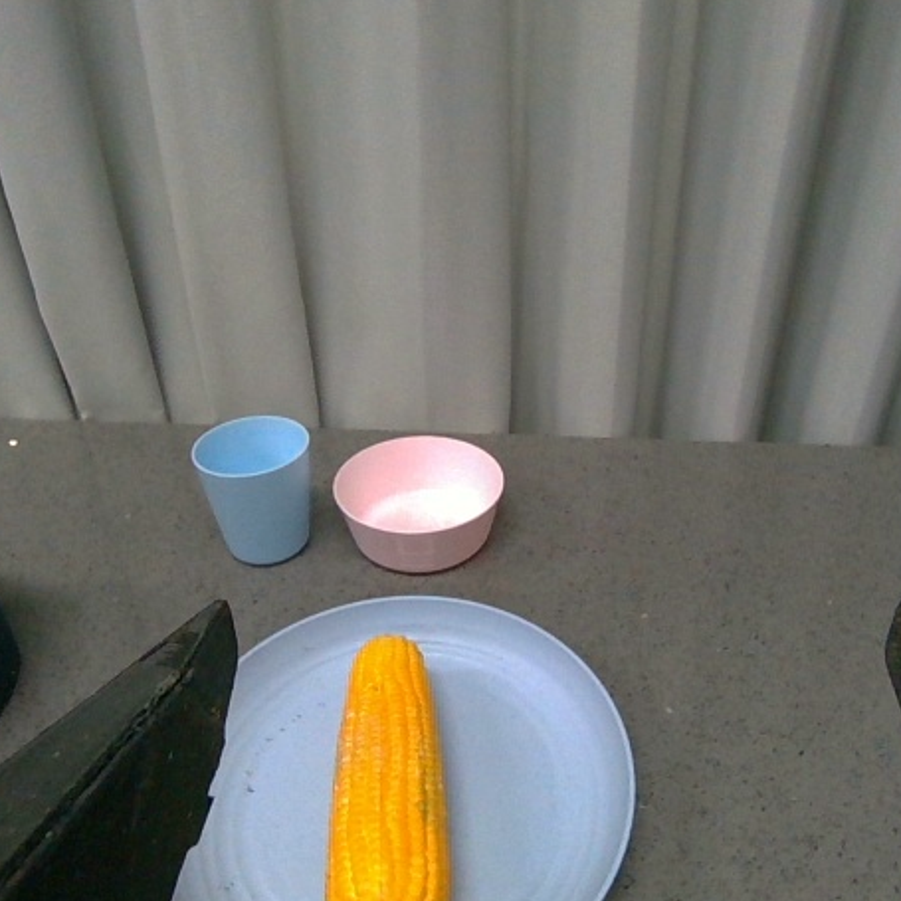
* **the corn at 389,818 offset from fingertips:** Left 46 mm / down 229 mm / forward 128 mm.
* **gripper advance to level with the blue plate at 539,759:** 193 mm.
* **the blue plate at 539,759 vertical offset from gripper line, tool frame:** Down 273 mm.
